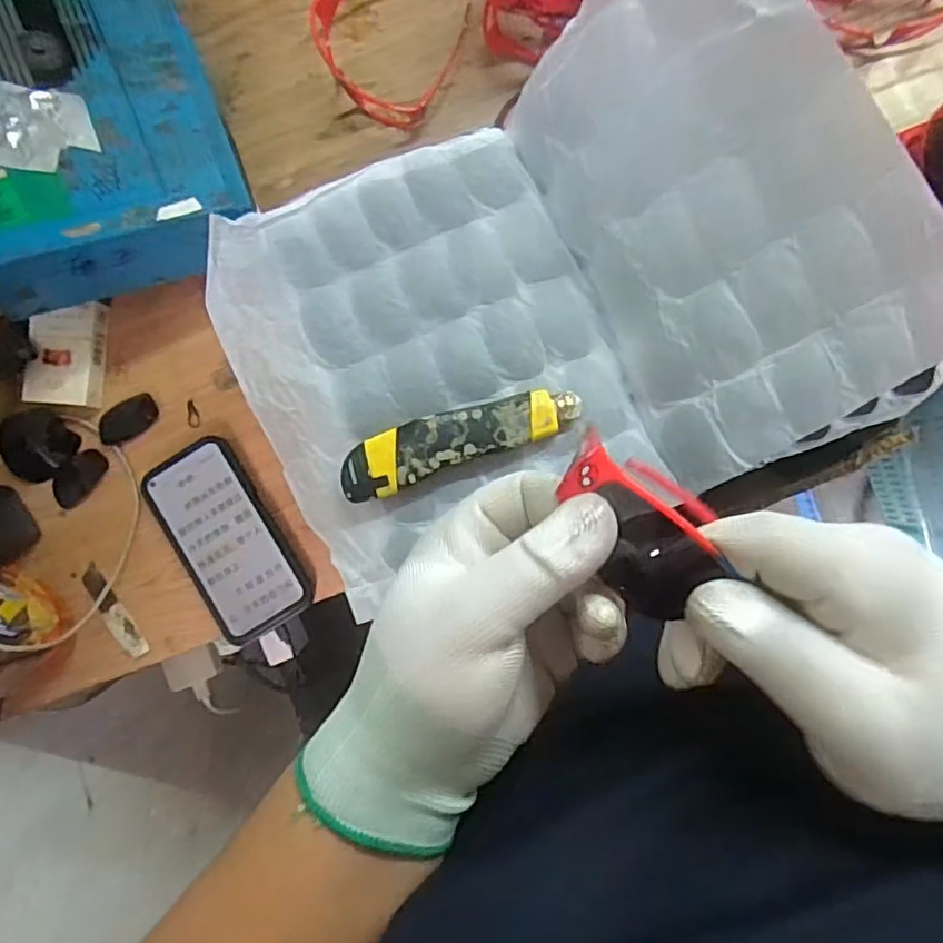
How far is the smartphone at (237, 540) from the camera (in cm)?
53.7
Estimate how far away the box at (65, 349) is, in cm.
55.1
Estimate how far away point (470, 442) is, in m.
0.410
